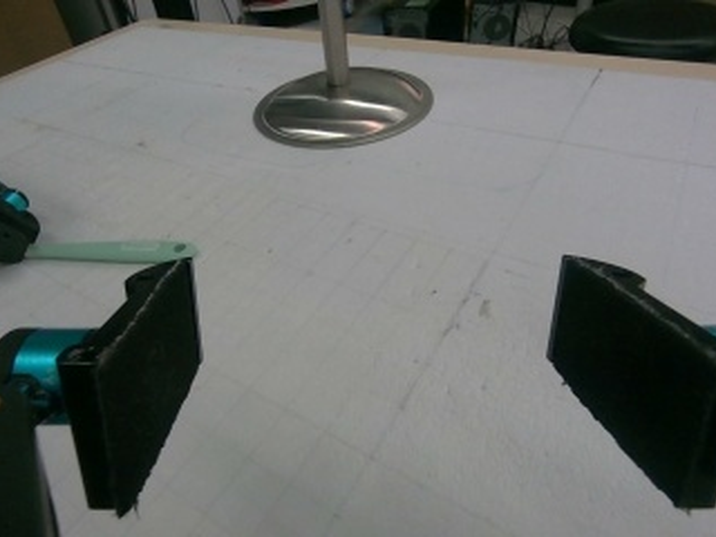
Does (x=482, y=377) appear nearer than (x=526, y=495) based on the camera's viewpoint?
No

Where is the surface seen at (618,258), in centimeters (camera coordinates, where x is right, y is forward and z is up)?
(12.7, 24.7, 0.5)

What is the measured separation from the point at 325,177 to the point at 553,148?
0.15 m

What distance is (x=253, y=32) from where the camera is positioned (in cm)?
58.1

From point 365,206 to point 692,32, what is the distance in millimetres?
1032

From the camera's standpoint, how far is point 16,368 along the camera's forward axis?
70 mm

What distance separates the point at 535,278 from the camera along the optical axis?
0.24 meters

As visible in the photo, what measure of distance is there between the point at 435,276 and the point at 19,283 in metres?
0.23

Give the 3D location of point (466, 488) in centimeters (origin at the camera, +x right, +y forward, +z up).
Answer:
(3.7, 17.0, -7.6)

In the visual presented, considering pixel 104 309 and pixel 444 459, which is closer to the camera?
pixel 444 459

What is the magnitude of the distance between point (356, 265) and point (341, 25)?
0.679 feet

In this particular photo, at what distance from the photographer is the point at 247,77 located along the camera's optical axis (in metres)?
0.47

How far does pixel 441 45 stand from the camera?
48.5 centimetres

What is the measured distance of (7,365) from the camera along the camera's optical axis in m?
0.07

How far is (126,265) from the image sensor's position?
0.893 ft

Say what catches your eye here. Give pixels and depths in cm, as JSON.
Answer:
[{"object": "spatula", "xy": [112, 253], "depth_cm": 27.7}]

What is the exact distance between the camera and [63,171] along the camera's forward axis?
0.36 metres

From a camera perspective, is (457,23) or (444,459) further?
(457,23)
